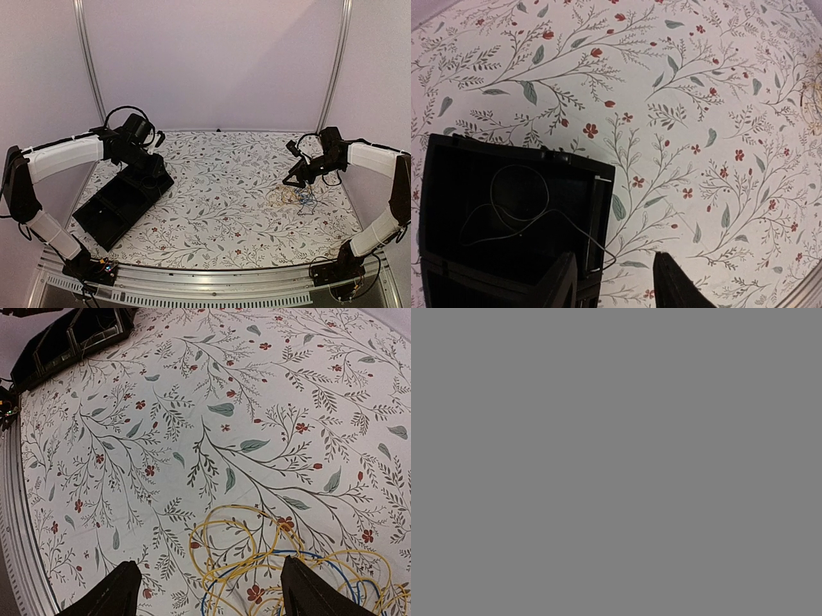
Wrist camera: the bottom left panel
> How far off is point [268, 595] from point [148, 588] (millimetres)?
I'd say 127 mm.
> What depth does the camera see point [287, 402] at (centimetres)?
Depth: 24.2 cm.
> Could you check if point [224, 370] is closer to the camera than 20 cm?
No.
